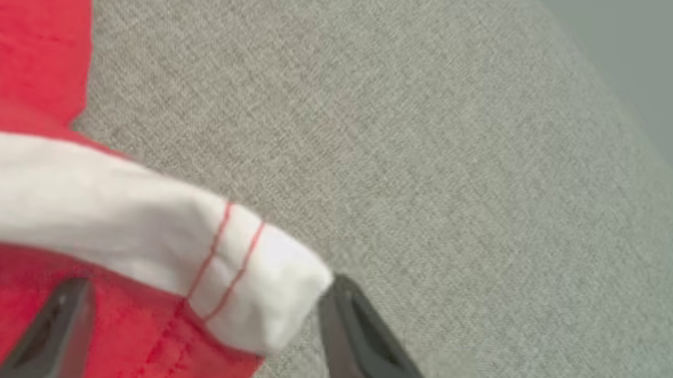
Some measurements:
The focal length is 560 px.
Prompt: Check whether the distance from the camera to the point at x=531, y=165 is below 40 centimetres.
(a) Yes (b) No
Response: (a)

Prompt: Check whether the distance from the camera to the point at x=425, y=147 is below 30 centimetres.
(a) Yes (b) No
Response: (a)

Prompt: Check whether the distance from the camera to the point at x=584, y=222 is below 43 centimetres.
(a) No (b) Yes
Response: (b)

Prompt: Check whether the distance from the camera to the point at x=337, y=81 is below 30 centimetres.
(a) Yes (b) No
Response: (a)

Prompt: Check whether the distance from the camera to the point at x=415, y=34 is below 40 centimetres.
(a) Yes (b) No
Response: (a)

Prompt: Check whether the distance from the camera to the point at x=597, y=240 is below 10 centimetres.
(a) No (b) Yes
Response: (a)

